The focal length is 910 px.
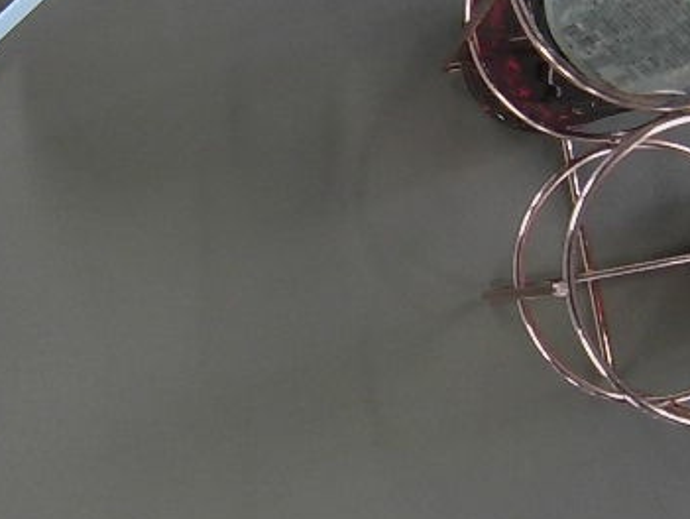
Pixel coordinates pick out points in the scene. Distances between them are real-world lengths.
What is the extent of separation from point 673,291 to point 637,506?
3.35 inches

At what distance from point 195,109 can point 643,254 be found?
0.186 m

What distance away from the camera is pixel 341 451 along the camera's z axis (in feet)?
1.172

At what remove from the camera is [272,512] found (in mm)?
355

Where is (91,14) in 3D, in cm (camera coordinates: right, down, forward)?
(-10.0, -9.7, 35.8)

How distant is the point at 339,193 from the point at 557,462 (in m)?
0.136

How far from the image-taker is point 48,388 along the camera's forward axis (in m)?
0.353

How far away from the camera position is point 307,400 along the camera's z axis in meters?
0.357

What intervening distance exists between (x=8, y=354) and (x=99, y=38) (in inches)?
5.08

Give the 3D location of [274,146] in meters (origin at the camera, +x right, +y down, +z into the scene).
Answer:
(-0.028, -0.045, 0.360)

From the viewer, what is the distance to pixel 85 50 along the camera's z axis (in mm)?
358

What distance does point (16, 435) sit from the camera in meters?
0.352

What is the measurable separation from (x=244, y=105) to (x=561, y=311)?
149mm

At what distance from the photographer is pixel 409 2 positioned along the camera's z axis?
14.32 inches

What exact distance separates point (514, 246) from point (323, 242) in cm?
7.5

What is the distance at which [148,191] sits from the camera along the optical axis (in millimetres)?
357

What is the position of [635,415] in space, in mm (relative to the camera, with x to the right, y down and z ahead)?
(114, 61, 362)

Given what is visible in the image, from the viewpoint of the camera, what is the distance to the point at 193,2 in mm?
360
